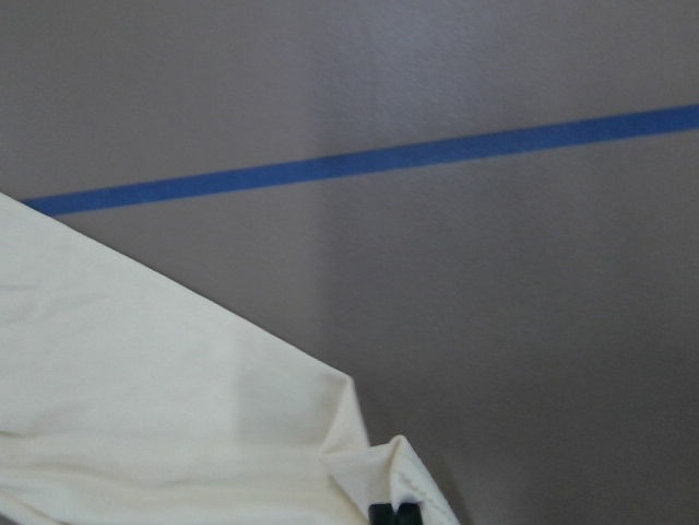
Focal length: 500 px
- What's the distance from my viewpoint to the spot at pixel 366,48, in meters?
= 0.225
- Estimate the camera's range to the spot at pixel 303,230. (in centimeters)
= 21.4
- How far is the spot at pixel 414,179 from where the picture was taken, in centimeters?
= 20.9
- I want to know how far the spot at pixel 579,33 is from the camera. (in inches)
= 8.2
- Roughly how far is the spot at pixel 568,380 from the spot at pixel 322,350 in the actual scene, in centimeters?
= 9.3
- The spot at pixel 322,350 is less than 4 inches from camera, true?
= No.
